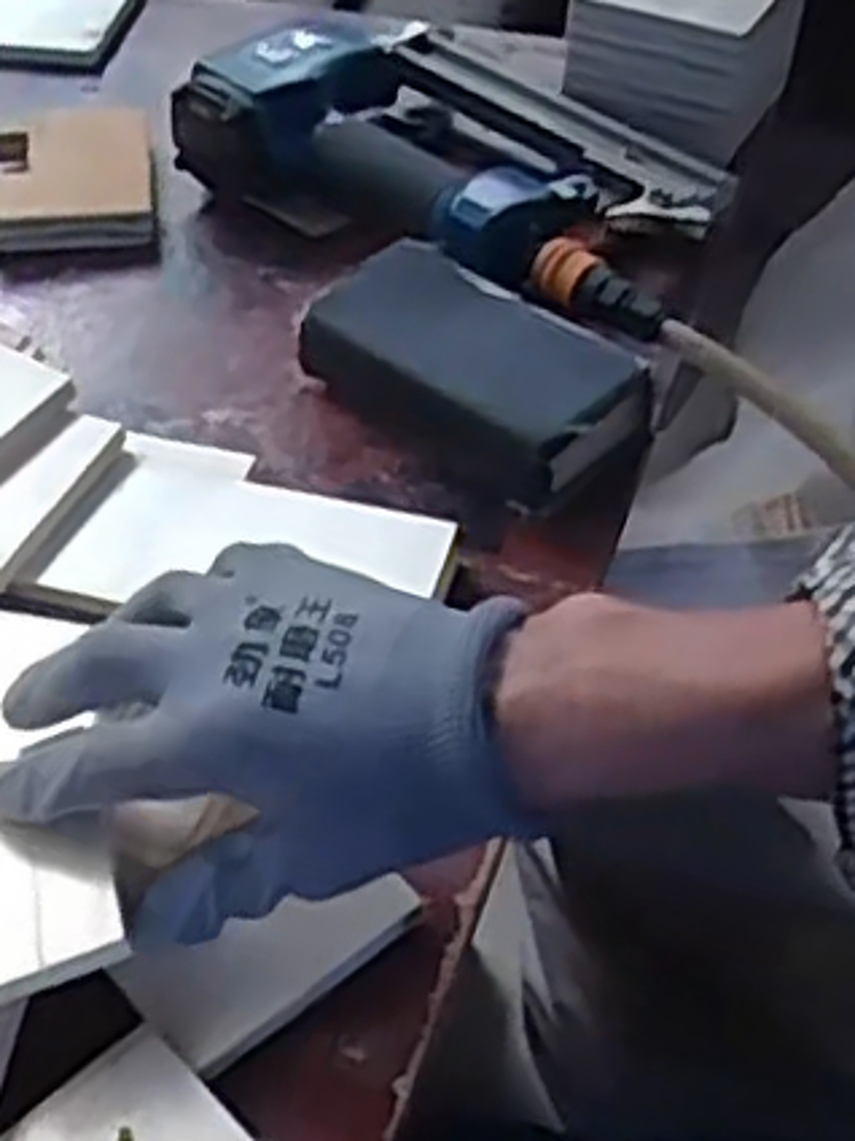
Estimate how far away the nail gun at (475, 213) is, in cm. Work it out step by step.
Edge pixels: (172, 139), (672, 317)
Real size: about 25.7 cm
Size in the image = sqrt((672 - 172)^2 + (317 - 139)^2) = 531 px
Focal length: about 1530 px
Depth = focal length * real size / size in the image = 1530 * 25.7 / 531 = 74.1 cm
